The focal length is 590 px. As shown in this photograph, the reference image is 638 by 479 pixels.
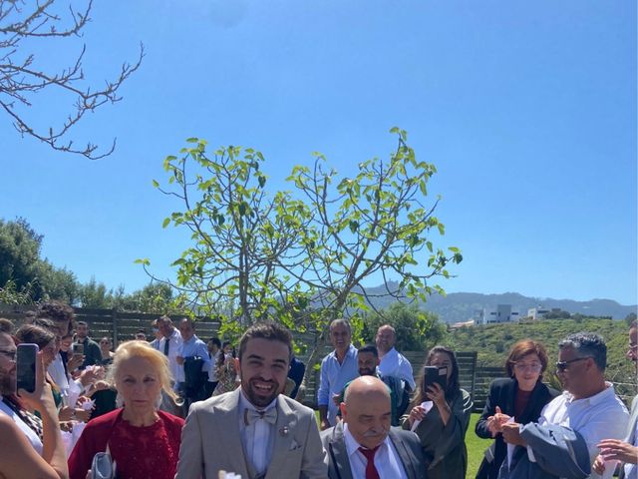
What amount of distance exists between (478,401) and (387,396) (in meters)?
12.5

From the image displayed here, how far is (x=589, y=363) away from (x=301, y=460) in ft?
6.63

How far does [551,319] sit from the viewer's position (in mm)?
44875

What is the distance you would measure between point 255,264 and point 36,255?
63.5 ft

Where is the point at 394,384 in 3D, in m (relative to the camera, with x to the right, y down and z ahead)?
(0.73, 1.41, 5.77)

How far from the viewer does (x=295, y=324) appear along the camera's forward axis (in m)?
6.63

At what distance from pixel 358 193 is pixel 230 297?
1840 millimetres

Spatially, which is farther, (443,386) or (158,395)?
(443,386)

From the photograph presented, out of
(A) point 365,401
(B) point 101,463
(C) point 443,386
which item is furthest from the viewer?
(C) point 443,386

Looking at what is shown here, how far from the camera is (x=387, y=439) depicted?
3.22 metres

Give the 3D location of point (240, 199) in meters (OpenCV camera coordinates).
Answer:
(-0.80, -0.41, 6.05)

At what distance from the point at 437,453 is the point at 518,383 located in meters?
0.86

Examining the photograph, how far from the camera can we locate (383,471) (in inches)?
122

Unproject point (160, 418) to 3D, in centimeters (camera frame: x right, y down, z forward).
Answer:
(-83, 93, 311)

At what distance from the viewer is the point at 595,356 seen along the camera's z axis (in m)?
3.71

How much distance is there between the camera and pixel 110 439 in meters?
2.91

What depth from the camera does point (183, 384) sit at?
1048cm

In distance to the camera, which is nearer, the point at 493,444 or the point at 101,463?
the point at 101,463

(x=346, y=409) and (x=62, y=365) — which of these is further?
(x=62, y=365)

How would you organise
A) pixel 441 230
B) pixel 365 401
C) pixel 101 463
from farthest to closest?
pixel 441 230, pixel 365 401, pixel 101 463

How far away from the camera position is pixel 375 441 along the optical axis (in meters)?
3.10

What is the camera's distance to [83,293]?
23109mm

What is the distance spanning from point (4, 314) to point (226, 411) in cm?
874
